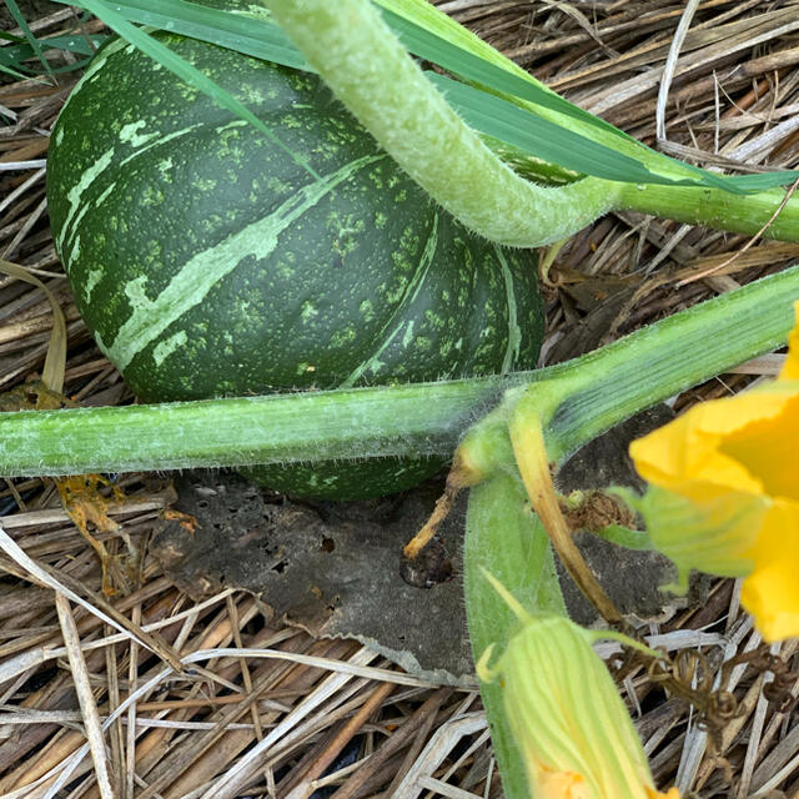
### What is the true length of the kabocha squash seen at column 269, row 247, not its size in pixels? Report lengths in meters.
about 0.162m

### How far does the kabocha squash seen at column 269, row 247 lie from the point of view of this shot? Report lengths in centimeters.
about 45.7cm

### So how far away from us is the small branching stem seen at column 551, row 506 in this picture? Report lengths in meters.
about 0.401m

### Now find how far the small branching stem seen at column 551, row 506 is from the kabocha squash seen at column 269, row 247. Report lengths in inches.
about 4.8in

